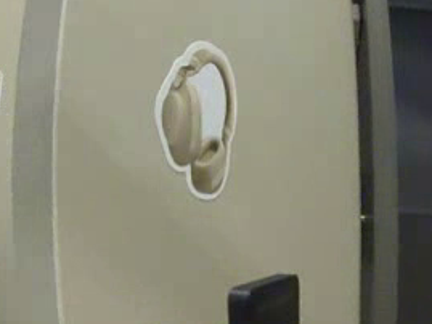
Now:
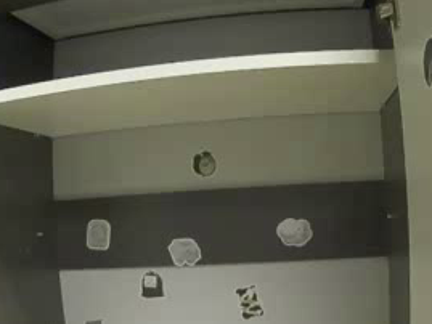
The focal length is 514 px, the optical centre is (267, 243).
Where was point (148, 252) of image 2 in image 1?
hidden
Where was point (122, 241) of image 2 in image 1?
hidden
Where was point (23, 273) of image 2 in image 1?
out of view
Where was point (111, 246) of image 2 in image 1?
hidden
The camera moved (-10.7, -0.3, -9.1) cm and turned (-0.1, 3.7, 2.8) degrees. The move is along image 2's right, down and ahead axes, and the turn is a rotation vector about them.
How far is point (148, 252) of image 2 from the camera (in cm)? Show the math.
Match in image 1: hidden, so can't triangulate
Depth by eye ≈ 74.8 cm
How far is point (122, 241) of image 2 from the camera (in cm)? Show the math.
Match in image 1: hidden, so can't triangulate
Depth by eye ≈ 74.7 cm
